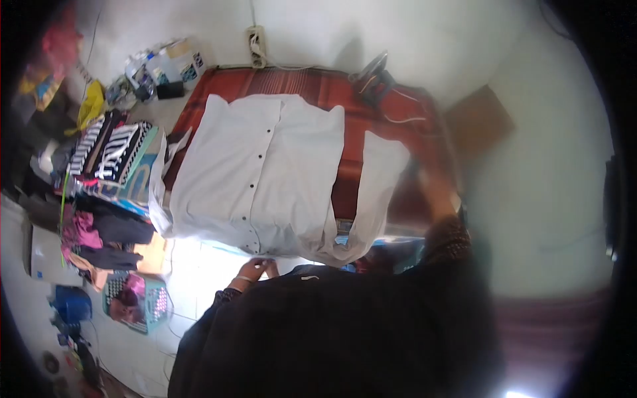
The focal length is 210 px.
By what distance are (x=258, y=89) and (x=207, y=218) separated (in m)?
0.49

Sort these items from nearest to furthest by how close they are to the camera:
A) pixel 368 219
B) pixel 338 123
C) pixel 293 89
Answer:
pixel 368 219
pixel 338 123
pixel 293 89

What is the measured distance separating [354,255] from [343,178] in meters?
0.20

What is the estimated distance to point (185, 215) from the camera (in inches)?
20.59

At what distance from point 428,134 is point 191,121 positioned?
2.792 ft

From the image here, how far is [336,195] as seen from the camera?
53.0 centimetres

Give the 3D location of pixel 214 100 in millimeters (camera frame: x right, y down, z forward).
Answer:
(-304, -352, 556)

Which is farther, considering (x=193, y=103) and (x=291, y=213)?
(x=193, y=103)

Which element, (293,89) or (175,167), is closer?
(175,167)

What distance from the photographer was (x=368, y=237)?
49.0cm

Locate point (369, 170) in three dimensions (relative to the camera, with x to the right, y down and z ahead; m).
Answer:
(0.172, -0.102, 0.536)

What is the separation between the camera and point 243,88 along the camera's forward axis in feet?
2.13

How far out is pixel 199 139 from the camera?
0.53m

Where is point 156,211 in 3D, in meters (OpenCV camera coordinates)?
(-0.459, 0.012, 0.501)

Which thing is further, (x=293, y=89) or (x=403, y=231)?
(x=293, y=89)

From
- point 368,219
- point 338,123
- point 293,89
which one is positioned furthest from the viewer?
point 293,89

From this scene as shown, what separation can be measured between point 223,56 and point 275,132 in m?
0.55

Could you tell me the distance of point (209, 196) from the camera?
1.654ft

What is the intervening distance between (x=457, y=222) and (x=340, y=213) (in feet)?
0.95

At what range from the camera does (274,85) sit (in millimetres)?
656

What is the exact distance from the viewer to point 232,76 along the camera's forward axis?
26.17 inches

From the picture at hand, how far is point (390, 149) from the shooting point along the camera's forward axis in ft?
1.81

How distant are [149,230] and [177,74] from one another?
3.098ft
